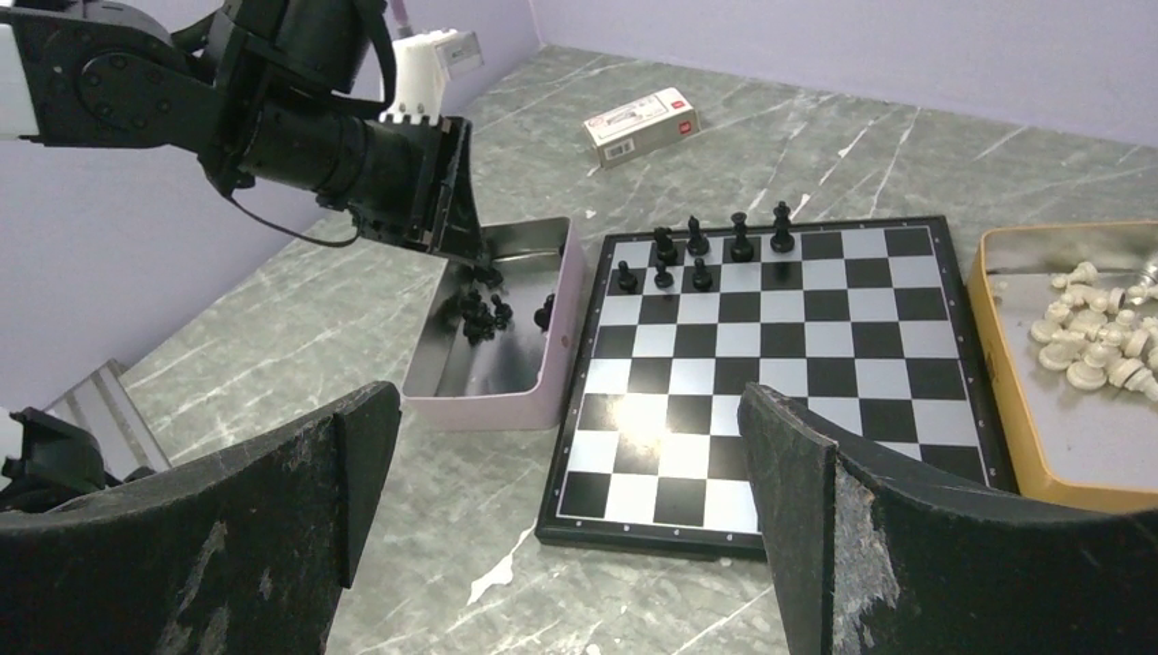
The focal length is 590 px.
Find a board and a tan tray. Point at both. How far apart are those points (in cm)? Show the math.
Board: pixel (833, 321), depth ≈ 43.0 cm
Tan tray: pixel (1079, 435), depth ≈ 35.4 cm
Difference in the image plane ≈ 13.7 cm
Depth difference = 43.0 − 35.4 = 7.6 cm
Total distance = √(difference in the image plane² + depth difference²) = √(13.7² + 7.6²) = 15.7 cm
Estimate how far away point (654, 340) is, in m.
0.461
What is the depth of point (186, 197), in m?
0.638
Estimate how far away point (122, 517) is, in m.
0.066
